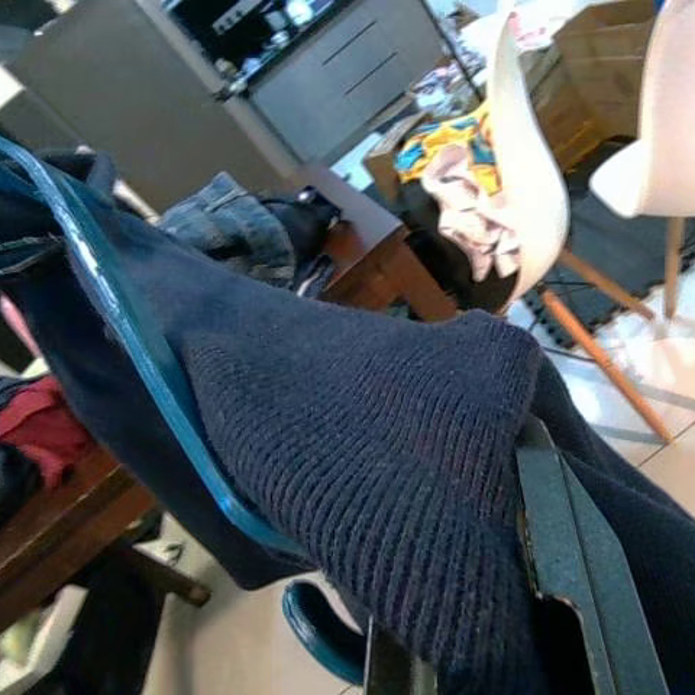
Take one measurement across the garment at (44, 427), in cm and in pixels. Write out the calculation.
Physical size ≈ 11.5 cm
Edge pixels: (12, 397), (78, 458)
Size in pixels = sqrt((78 - 12)^2 + (458 - 397)^2) = 90 px
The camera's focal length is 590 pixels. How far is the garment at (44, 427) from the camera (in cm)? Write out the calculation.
Distance from the camera = focal length * physical size / size in pixels = 590 * 11.5 / 90 = 75.4 cm
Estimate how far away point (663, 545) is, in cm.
10.3
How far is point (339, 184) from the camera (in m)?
0.96
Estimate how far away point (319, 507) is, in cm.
7.3
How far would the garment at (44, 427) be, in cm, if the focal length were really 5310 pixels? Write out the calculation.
Distance from the camera = focal length * physical size / size in pixels = 5310 * 11.5 / 90 = 678.5 cm
